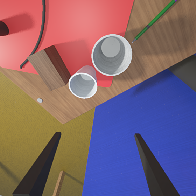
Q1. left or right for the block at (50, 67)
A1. left

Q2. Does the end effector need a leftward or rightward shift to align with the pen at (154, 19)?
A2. right

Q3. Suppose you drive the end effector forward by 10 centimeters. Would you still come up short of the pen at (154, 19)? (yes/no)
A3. yes

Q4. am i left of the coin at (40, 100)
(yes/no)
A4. no

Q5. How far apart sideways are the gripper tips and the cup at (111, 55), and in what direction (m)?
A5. 0.034 meters right

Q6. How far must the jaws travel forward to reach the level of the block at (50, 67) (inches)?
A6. about 7.4 inches

